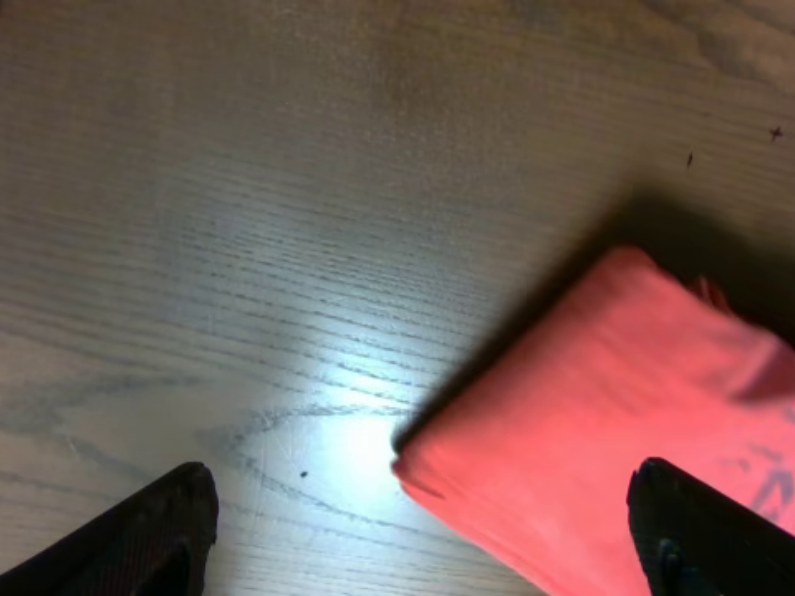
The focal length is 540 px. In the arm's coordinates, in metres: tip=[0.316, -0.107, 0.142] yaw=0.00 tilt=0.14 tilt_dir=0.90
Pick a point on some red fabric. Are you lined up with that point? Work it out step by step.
Red fabric: pixel (643, 378)
Spot straight below the gripper: (391, 257)
Gap right in the image ≈ 0.111 m
Gap up in the image ≈ -0.050 m
Image right, in the arm's axes = (cos(yaw), sin(yaw)) = (cos(0.00), sin(0.00)) = (1.000, 0.000)
Image up, in the arm's axes = (-sin(yaw), cos(yaw)) = (0.000, 1.000)
Move = gap right × image right + gap up × image up = 0.111 × (1.000, 0.000) + (-0.050) × (0.000, 1.000) = (0.111, -0.050) m
Goal = tip + move = (0.316, -0.107) + (0.111, -0.050) = (0.427, -0.157) m
Distance to move = √(0.111² + (-0.050)²) = 0.122 m
Lined up (within 0.02 m)? 0.122 ≥ 0.02, so no
